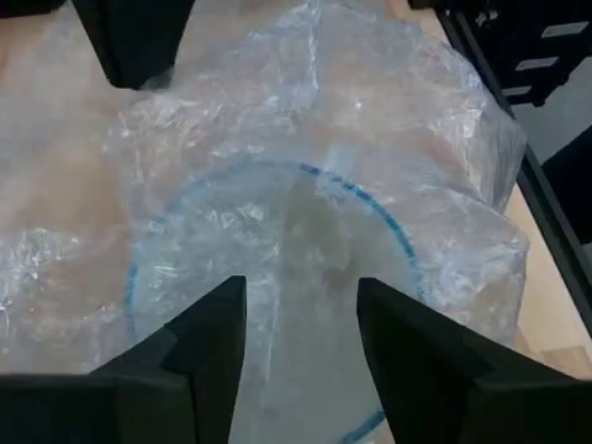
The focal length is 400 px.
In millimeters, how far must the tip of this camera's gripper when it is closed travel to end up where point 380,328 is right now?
25

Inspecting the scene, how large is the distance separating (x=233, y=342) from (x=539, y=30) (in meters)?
0.49

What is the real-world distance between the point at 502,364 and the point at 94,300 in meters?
0.21

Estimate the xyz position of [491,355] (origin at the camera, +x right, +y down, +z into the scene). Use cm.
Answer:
(3.2, 2.2, 6.6)

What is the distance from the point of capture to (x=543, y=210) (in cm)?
26.5

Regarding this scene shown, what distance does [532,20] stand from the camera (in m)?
0.42

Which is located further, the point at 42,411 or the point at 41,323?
the point at 41,323

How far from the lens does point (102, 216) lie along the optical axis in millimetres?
234

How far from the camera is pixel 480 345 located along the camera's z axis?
0.07m

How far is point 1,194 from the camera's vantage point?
0.23 meters

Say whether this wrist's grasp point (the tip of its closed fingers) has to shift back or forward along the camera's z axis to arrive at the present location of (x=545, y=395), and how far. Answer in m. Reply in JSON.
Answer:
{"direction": "back", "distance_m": 0.063}

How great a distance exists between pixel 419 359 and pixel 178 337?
4.4cm

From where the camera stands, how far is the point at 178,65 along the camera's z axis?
289 millimetres

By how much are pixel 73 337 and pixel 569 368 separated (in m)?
0.27

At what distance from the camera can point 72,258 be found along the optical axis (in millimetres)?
221

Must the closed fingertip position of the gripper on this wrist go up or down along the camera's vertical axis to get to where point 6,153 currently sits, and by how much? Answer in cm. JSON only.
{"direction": "up", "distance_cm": 6.5}

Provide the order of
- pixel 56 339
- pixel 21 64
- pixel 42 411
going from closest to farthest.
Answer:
pixel 42 411, pixel 56 339, pixel 21 64

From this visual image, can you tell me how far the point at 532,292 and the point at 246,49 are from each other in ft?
0.81

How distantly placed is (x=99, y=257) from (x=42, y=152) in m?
0.09

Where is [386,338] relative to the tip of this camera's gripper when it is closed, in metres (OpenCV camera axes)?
(0.016, 0.005, -0.022)

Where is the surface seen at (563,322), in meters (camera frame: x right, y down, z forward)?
(0.149, 0.056, 0.231)

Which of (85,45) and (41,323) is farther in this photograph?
(85,45)

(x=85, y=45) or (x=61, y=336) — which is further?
(x=85, y=45)

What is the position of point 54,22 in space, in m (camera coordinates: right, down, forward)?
(-0.188, -0.155, 0.298)

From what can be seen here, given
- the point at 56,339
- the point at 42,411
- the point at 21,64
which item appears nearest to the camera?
the point at 42,411

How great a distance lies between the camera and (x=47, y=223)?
0.749 ft

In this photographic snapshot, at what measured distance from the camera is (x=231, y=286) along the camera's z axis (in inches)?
3.80
